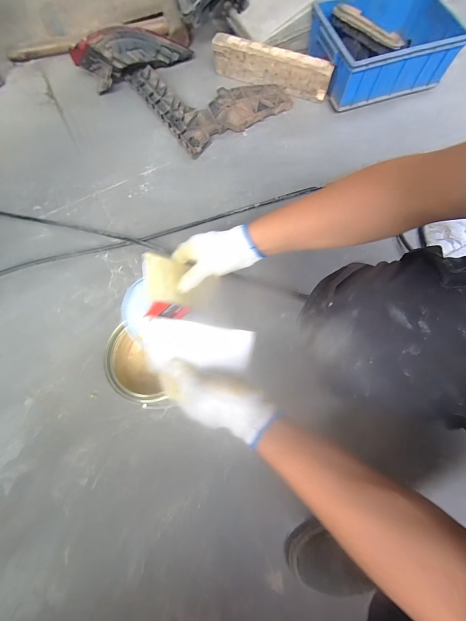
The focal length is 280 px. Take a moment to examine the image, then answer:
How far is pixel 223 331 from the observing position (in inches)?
14.58

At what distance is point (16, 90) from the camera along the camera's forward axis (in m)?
0.940

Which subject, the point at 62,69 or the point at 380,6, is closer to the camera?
the point at 380,6

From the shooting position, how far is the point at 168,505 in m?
0.558

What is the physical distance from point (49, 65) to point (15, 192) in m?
0.538

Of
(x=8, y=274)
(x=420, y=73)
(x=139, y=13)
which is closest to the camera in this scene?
(x=8, y=274)

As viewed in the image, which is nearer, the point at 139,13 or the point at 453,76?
the point at 453,76

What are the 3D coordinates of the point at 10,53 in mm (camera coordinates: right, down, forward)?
(-787, -909, 1003)

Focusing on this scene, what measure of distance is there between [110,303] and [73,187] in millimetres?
389

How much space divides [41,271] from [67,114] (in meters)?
0.563

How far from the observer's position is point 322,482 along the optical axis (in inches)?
11.24

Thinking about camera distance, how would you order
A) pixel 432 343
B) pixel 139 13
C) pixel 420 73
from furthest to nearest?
pixel 139 13 → pixel 420 73 → pixel 432 343

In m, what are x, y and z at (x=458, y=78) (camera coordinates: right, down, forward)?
(0.700, -0.722, 0.882)

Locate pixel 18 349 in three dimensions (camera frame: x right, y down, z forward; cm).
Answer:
(-49.5, 9.0, 65.5)

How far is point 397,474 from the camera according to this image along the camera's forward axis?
21.91 inches

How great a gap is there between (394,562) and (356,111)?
3.484 feet

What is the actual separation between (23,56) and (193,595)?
1644 mm

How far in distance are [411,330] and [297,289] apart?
0.429 metres

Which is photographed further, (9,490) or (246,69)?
(246,69)

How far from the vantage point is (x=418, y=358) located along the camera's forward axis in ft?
0.805

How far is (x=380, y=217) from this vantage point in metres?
0.354

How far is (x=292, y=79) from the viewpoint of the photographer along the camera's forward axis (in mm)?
859

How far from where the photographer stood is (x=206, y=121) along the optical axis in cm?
83.6
